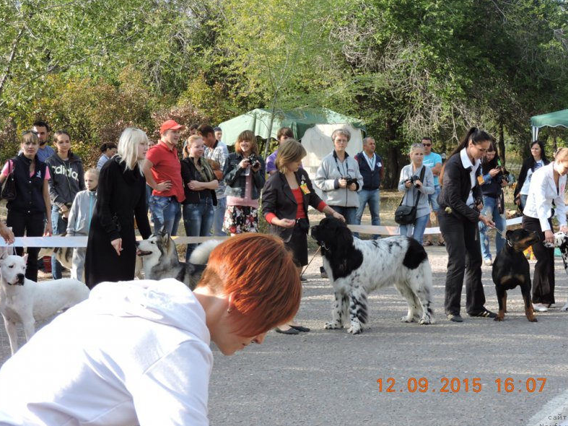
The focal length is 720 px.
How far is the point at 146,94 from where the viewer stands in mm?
24964

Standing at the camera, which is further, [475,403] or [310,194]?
[310,194]

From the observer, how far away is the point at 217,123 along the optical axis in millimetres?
26836

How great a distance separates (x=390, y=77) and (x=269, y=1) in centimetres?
808

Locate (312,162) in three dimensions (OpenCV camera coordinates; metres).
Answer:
(1.02, -1.77, 25.28)

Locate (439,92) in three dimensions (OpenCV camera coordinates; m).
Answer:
(5.83, -4.50, 26.87)

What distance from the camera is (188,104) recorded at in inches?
950

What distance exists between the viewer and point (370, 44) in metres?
27.3

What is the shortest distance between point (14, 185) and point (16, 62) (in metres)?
4.35

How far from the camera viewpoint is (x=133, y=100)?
23354 mm

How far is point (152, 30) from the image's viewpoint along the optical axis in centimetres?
1420

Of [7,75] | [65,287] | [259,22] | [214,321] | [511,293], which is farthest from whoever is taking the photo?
[259,22]

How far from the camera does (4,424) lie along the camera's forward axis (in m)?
1.64

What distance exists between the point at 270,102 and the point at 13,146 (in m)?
8.35

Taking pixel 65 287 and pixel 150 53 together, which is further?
pixel 150 53

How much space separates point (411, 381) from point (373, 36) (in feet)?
74.3

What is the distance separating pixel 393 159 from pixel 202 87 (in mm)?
10108

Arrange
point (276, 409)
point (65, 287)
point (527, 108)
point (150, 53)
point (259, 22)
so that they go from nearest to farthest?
point (276, 409)
point (65, 287)
point (150, 53)
point (259, 22)
point (527, 108)

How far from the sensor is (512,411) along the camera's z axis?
15.8ft

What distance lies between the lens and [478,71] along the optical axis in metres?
27.6

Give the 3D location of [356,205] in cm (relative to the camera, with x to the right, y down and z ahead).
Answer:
(111, -12, 1095)

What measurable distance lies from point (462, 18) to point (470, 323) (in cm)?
2027

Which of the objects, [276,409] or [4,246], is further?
[4,246]
